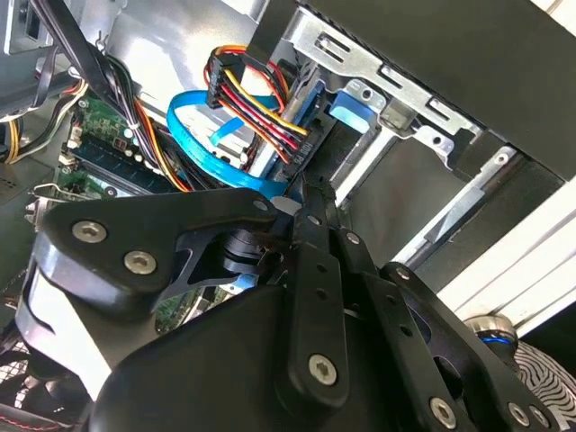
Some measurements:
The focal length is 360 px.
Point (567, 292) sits 15.1 inches from the camera.
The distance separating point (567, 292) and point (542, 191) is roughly 13.1 inches.
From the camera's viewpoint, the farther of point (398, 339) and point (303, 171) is point (303, 171).
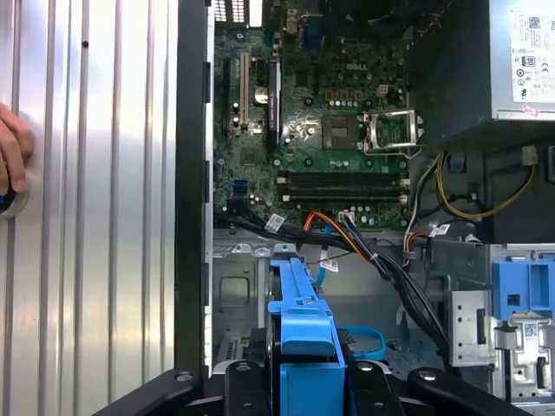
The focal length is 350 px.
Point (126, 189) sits 16.5 inches from the camera.
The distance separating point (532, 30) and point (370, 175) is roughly 7.8 inches.
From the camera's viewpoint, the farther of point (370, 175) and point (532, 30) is point (370, 175).
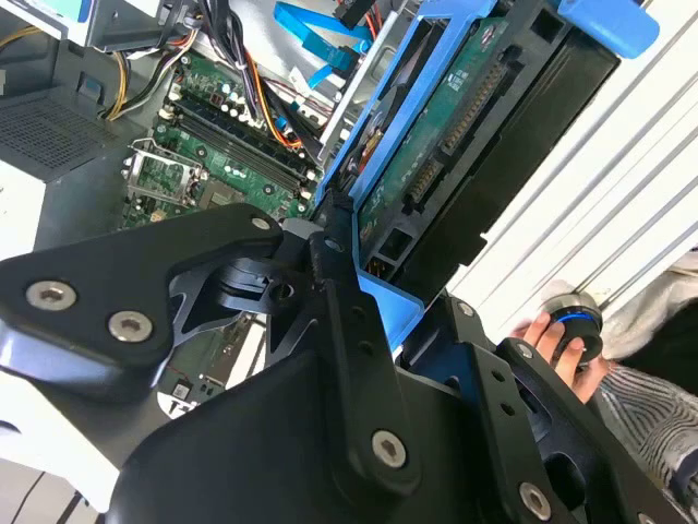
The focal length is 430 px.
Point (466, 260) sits 5.0 inches from the camera.
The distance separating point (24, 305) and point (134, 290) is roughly 0.6 inches.
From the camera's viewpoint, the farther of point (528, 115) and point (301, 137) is point (301, 137).
